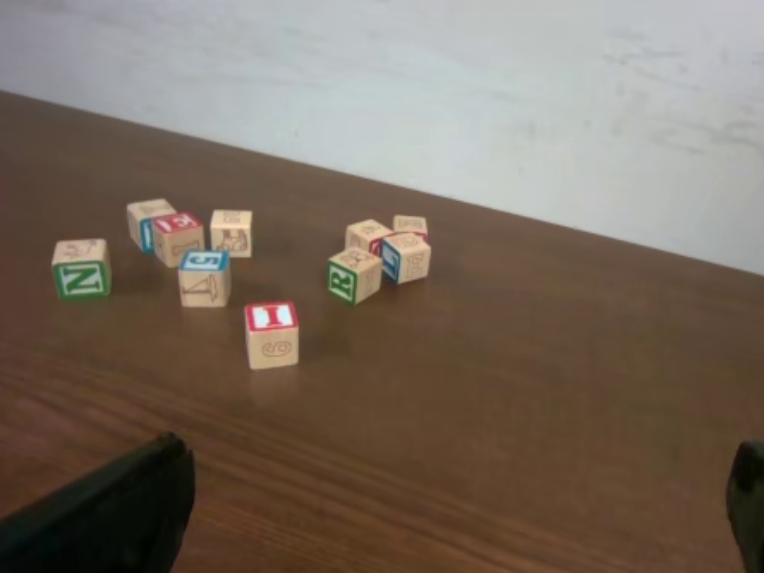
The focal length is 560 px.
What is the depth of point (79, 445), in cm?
28.3
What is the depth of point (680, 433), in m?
0.360
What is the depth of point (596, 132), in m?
0.571
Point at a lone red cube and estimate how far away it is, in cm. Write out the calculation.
Pixel: (272, 333)
Opposite edges: (270, 302), (273, 367)
Apparent size = √((273 - 270)² + (367 - 302)²) = 65 px
True size ≈ 4.1 cm
Distance = focal length · true size / apparent size = 560 · 4.1 / 65 = 35.3 cm
